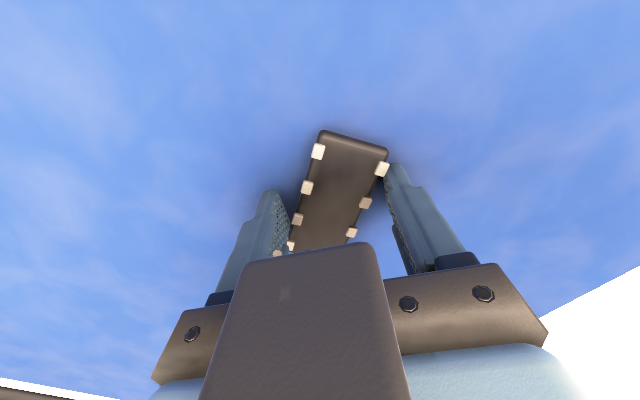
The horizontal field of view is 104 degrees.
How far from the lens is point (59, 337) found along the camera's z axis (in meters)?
0.257

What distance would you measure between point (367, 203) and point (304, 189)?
0.038 meters

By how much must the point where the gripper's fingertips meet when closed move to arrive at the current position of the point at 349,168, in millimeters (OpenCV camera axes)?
(8, -15, -20)

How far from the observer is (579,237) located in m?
0.176

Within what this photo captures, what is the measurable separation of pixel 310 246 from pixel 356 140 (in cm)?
7.9

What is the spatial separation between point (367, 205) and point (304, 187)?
3.9cm

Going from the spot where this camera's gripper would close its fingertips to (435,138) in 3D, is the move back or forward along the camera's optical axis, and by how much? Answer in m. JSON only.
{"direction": "back", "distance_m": 0.021}

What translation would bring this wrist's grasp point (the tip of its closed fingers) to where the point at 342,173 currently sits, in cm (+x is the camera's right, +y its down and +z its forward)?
(0.5, -1.2, -1.8)

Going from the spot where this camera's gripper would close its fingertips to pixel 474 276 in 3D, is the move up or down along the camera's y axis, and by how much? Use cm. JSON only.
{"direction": "down", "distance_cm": 2.3}

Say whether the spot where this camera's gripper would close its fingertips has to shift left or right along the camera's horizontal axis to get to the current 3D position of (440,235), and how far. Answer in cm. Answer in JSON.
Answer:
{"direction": "right", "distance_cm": 3.6}

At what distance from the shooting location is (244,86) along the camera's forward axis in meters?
0.123

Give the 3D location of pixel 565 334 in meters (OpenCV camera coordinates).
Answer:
(0.257, 0.141, 0.263)

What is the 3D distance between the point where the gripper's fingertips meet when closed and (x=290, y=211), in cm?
3.0

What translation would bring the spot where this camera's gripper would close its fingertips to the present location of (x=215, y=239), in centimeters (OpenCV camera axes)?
(-8.3, 3.1, 2.2)

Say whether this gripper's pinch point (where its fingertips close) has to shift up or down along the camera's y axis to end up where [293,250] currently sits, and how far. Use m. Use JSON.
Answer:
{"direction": "down", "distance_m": 0.038}

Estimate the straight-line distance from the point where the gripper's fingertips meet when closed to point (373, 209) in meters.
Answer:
0.029

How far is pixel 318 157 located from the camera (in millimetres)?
132

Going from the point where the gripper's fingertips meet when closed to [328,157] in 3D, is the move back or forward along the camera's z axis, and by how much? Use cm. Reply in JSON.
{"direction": "back", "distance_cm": 2.3}

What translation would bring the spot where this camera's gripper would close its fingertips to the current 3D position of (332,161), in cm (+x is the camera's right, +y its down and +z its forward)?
(-0.1, -1.8, -2.2)

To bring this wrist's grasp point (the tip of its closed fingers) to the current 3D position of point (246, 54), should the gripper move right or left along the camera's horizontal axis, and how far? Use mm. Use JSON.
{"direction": "left", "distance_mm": 42}
